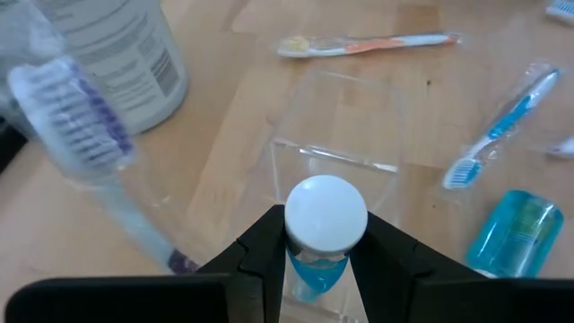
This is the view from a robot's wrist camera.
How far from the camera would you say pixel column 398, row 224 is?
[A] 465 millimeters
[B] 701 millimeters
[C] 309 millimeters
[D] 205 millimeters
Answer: [D] 205 millimeters
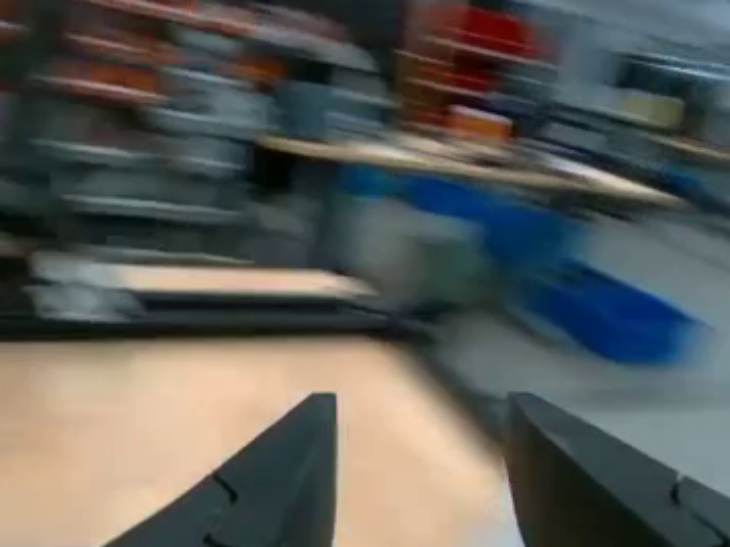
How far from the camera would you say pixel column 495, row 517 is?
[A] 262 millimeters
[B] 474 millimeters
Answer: [B] 474 millimeters
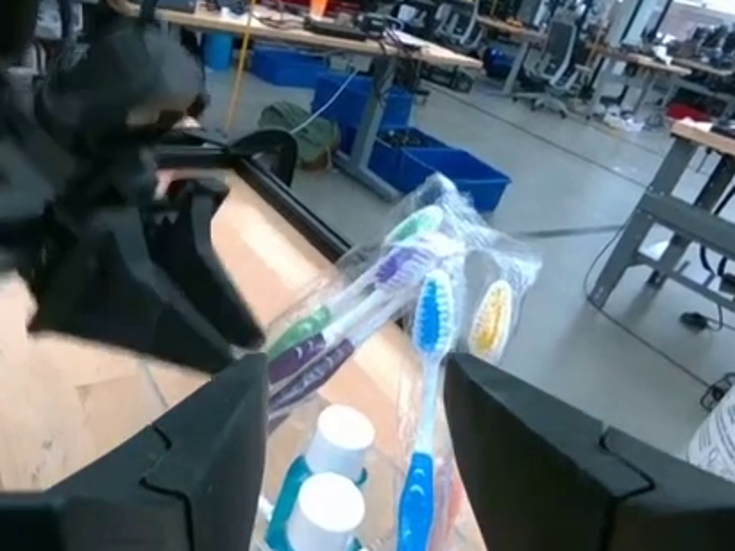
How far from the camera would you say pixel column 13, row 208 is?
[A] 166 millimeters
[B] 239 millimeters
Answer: [A] 166 millimeters
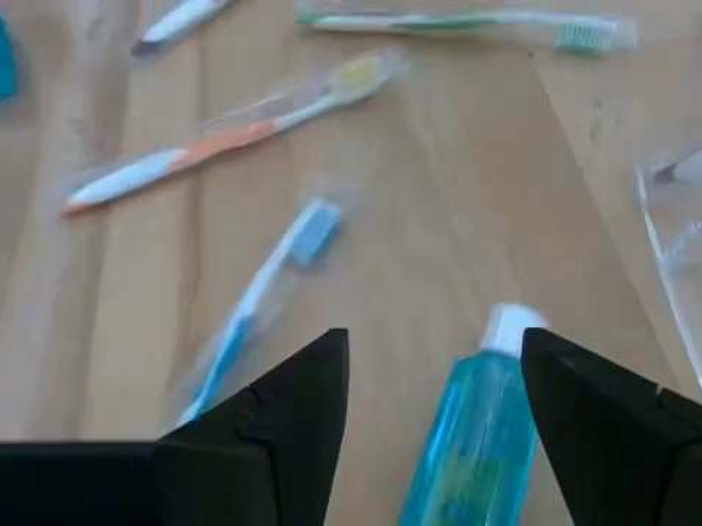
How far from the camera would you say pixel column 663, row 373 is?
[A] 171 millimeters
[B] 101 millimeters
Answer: [A] 171 millimeters
